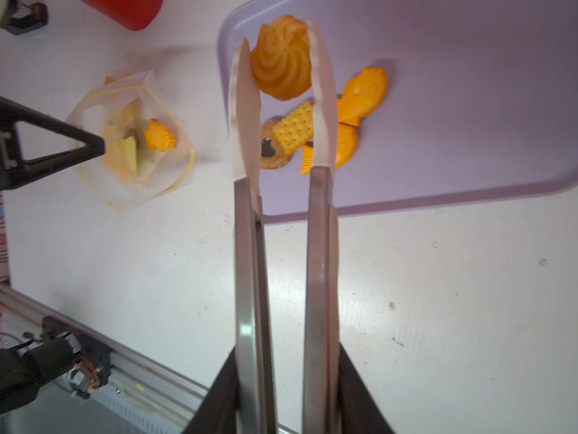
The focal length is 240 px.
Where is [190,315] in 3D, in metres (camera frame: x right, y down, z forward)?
(-0.143, 0.133, 0.354)

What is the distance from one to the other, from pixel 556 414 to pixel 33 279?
811 mm

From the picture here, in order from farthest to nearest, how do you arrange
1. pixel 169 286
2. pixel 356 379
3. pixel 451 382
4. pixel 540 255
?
pixel 169 286, pixel 451 382, pixel 540 255, pixel 356 379

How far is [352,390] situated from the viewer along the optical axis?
71mm

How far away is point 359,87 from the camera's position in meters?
0.230

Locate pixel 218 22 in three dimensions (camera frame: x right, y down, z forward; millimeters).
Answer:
(-84, -217, 292)

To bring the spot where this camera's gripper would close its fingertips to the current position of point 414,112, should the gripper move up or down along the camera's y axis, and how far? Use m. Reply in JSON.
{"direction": "up", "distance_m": 0.142}

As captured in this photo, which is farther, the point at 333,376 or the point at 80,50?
the point at 80,50

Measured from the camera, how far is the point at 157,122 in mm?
327

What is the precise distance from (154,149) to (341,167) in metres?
0.264

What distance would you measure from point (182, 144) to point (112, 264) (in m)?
0.234

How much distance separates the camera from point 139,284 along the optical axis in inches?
15.20

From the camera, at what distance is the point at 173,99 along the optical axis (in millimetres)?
327

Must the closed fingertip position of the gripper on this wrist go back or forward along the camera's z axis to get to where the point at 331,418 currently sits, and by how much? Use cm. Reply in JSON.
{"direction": "back", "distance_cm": 2.7}

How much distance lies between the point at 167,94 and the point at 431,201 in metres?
0.345

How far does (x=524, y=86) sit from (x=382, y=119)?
0.362 feet

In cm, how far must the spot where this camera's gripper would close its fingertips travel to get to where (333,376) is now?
2.1

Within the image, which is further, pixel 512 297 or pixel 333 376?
pixel 512 297

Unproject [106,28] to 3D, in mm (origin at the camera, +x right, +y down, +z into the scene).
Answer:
(-268, -259, 359)

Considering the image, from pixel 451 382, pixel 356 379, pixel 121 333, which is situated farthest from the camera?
pixel 121 333

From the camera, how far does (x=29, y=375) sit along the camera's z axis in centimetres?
39.8

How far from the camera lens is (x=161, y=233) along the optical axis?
1.178 feet

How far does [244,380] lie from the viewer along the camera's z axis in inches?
3.35

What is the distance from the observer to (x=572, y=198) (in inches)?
7.59

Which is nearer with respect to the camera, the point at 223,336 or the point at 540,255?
the point at 540,255

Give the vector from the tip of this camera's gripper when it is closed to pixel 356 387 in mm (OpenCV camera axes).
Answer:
(18, -3, -23)

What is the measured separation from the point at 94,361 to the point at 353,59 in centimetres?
58.7
